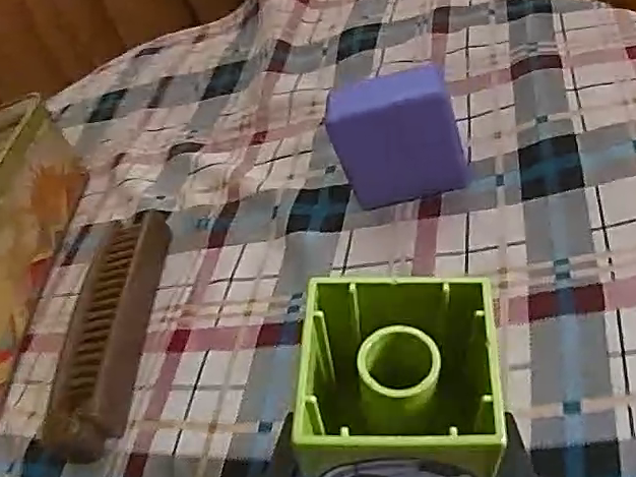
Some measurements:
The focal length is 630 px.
Q1. What's the range from the camera to the green brick at column 400, row 395?
A1. 9.2 cm

Q2. What's the range from the camera to the brown comb at column 109, row 344?
A2. 18.4 cm

Q3. What's the range from the camera to the purple block at column 398, row 135?
A3. 19.0 cm

Q4. Compared to 2.2 cm, is the purple block at column 398, row 135 wider? Answer yes or no.
A4. Yes

